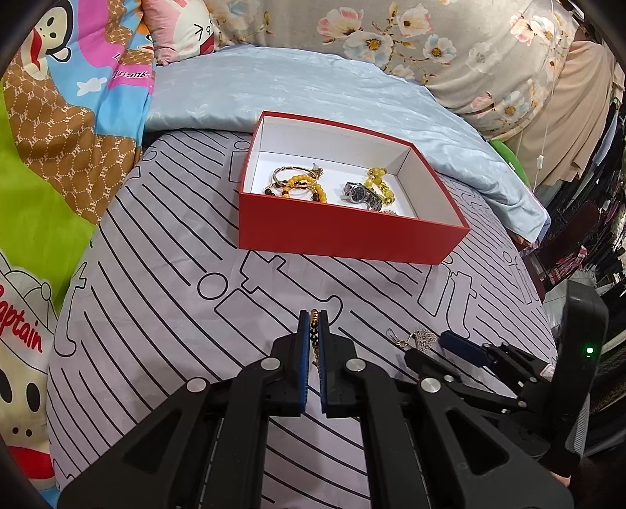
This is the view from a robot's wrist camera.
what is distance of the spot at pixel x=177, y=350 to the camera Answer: 146 millimeters.
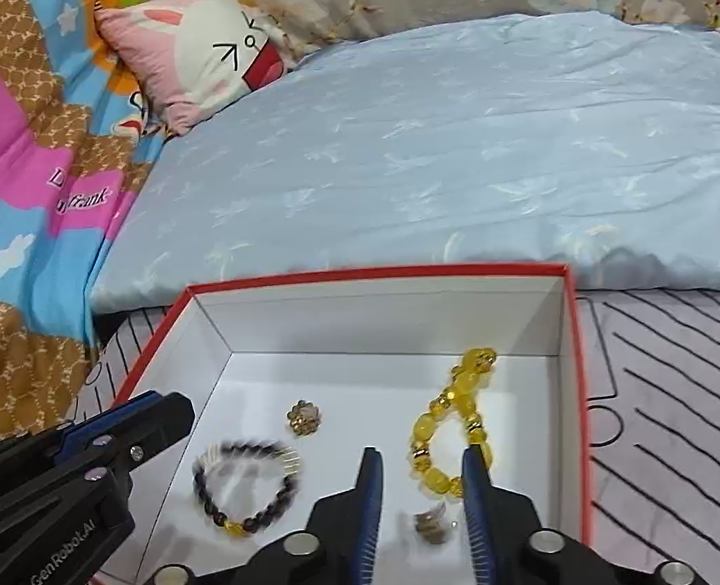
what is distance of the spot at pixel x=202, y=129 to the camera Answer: 721 millimeters.
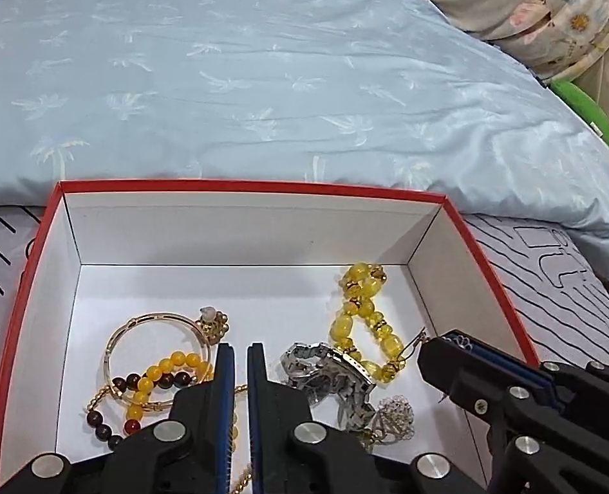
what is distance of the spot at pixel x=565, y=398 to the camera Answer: 107 millimeters.
